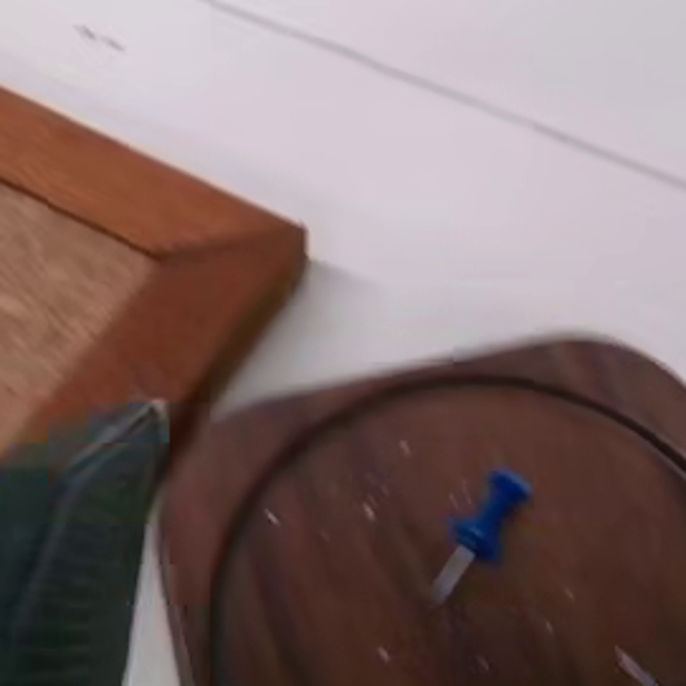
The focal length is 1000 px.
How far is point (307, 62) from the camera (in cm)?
22.0
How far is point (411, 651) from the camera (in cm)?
14.0
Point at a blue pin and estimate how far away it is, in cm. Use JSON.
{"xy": [477, 535], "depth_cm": 14.9}
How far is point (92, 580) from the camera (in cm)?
7.9
